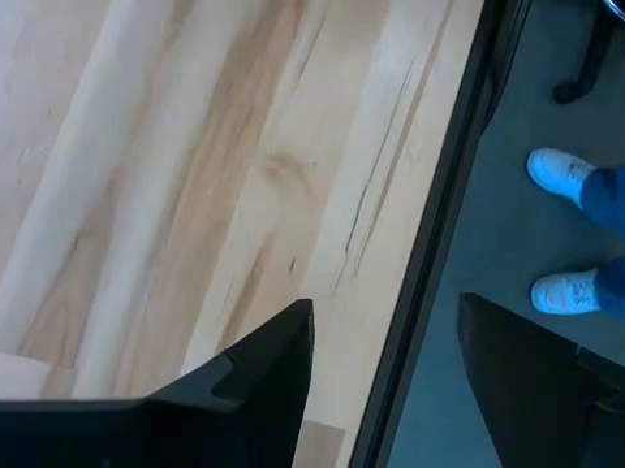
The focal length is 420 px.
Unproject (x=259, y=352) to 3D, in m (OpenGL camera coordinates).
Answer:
(-0.009, -0.020, -0.071)

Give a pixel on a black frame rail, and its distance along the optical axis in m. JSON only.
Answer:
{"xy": [439, 260], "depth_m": 0.235}

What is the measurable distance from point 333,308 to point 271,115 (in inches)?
4.24

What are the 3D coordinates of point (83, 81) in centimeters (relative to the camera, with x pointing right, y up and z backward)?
(-11.0, 7.4, -21.4)

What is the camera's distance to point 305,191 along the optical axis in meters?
0.225

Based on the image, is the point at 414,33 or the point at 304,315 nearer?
the point at 304,315

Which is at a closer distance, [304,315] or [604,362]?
[604,362]

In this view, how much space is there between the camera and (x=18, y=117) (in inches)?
8.30

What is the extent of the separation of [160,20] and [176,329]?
15.6 centimetres

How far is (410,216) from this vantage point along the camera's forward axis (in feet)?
0.758

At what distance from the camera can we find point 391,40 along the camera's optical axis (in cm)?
23.5

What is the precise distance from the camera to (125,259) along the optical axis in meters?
0.213

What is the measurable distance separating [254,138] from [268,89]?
0.028 m

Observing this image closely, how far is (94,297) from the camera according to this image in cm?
21.1

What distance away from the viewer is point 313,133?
0.745 feet

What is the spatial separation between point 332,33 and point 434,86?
0.064 metres

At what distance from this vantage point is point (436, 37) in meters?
0.238

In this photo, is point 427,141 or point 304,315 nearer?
point 304,315
